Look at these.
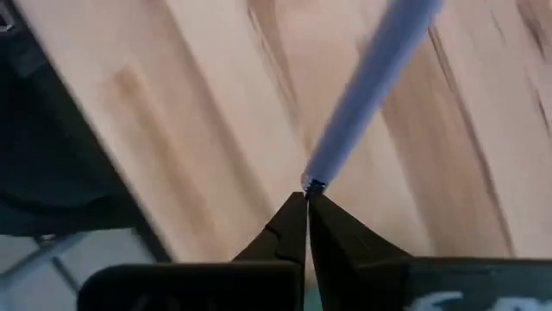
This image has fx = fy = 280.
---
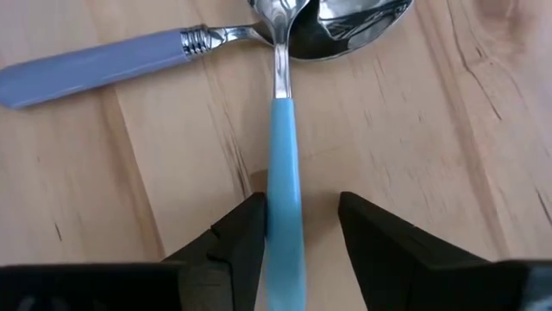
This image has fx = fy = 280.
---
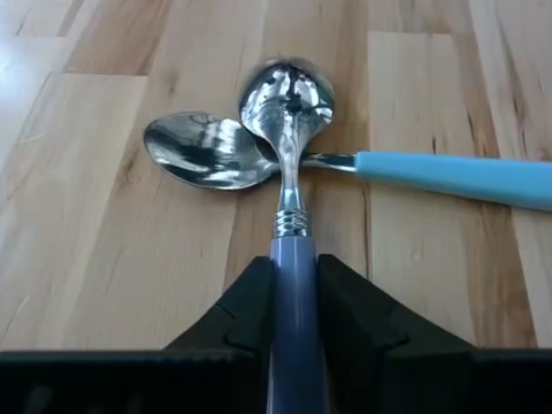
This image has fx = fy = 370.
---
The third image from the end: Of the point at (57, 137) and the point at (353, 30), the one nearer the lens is the point at (353, 30).
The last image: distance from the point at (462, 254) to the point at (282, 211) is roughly 5 centimetres
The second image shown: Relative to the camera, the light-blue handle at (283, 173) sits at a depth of 10 centimetres.
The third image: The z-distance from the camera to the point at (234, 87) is 12 centimetres.
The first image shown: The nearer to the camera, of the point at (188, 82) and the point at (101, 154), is the point at (188, 82).
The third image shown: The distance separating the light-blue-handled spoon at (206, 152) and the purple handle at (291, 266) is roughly 4 centimetres.
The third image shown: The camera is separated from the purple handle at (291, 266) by 9 centimetres.
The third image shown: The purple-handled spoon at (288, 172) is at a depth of 10 centimetres.
